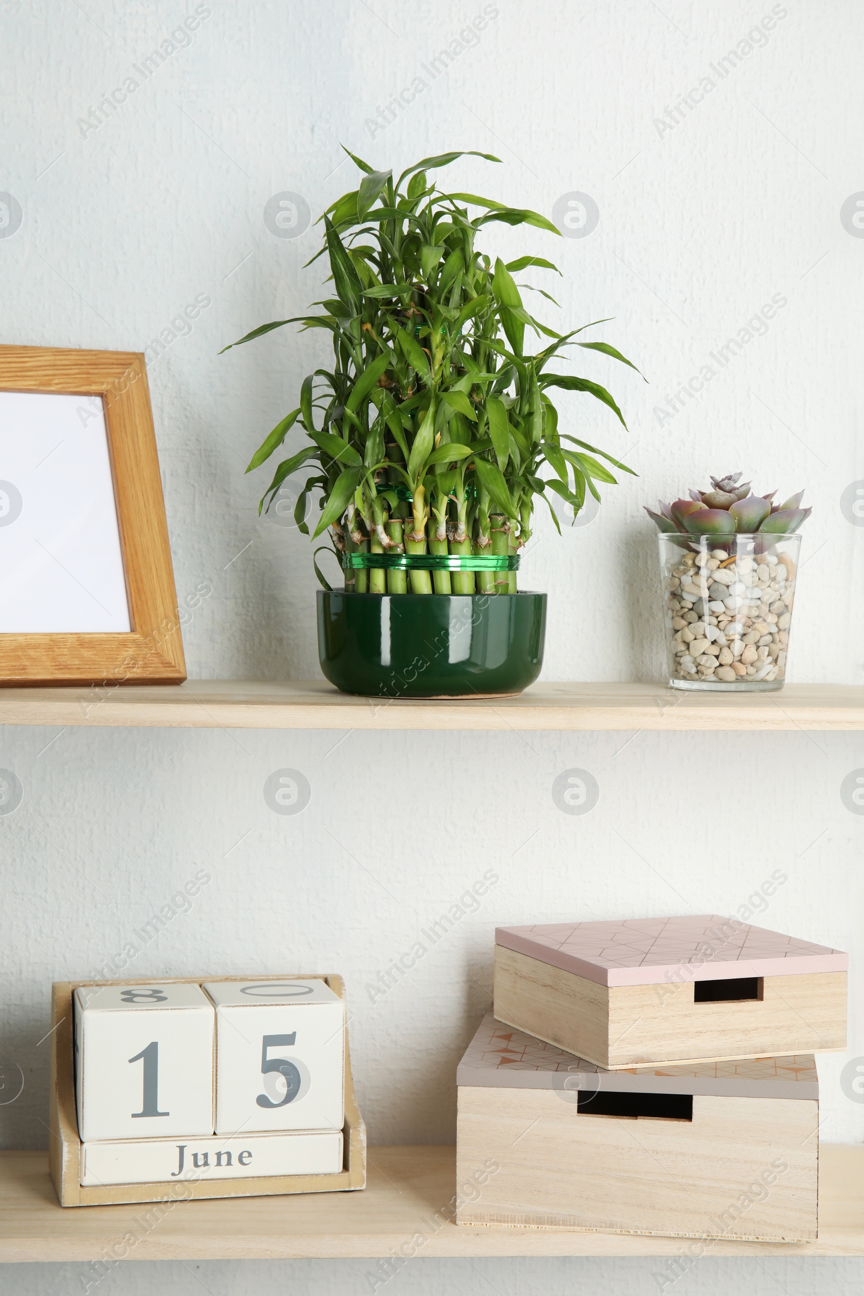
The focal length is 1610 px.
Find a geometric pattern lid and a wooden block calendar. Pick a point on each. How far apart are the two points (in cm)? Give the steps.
Geometric pattern lid: pixel (575, 1074), depth ~ 79.4 cm
Wooden block calendar: pixel (166, 1095), depth ~ 79.6 cm
Offset in the image plane ~ 20.3 cm
Depth offset = 79.6 - 79.4 = 0.2 cm
Distance = sqrt(offset in the image plane**2 + depth offset**2) = sqrt(20.3**2 + 0.2**2) = 20.3 cm
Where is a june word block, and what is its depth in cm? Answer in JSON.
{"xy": [210, 1159], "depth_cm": 80.3}
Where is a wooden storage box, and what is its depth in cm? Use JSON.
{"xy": [635, 1143], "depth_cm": 79.1}
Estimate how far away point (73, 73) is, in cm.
86.4
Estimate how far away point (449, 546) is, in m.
0.780
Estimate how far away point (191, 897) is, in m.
0.891
